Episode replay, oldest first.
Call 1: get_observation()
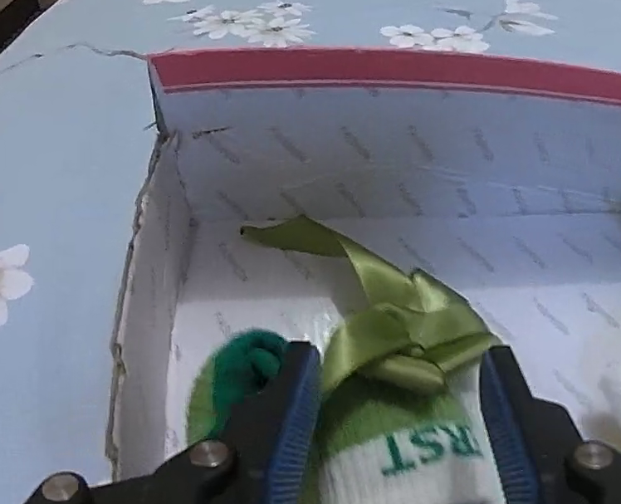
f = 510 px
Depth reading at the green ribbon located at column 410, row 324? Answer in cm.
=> 16.2
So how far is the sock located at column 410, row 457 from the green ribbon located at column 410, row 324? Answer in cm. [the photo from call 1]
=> 4.5
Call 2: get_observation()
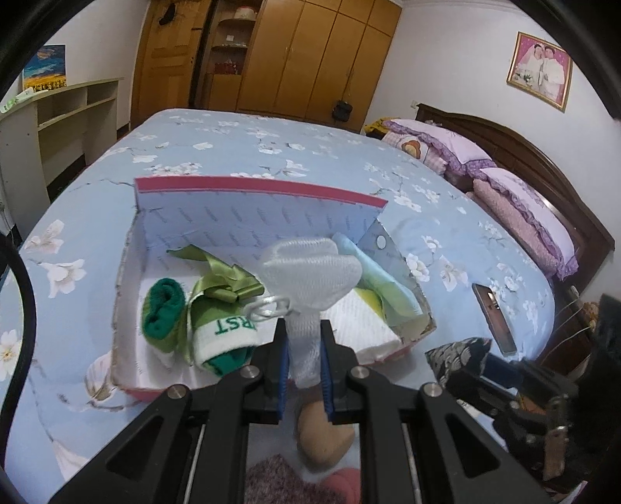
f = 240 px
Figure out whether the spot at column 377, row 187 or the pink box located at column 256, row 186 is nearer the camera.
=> pink box located at column 256, row 186
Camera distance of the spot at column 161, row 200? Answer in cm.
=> 19.0
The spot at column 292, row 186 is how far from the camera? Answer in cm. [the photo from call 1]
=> 21.8
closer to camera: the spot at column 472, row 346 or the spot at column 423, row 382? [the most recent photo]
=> spot at column 472, row 346
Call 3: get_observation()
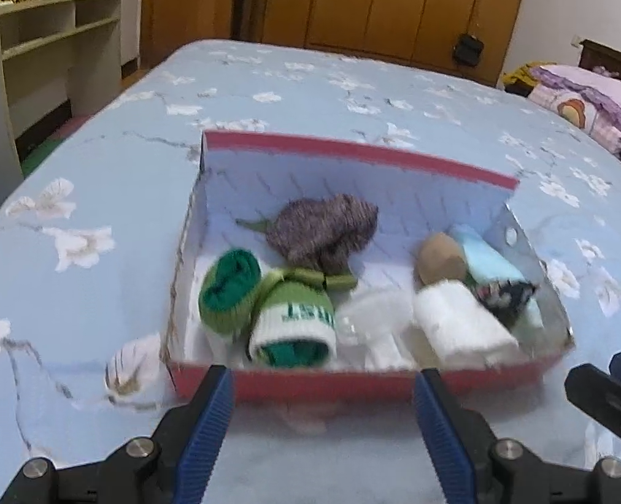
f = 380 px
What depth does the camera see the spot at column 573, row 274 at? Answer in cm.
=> 36.4
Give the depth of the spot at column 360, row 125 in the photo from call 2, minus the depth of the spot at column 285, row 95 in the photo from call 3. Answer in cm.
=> 199.4
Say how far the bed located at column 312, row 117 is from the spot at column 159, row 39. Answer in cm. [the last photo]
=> 303.4
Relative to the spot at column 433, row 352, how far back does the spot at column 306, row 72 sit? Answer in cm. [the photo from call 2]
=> 189.9
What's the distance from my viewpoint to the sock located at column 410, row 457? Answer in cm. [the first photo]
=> 13.5
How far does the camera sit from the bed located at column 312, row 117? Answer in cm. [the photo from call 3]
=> 60.2
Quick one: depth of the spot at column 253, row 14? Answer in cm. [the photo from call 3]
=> 264.4
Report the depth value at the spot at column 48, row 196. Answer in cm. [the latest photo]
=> 33.1
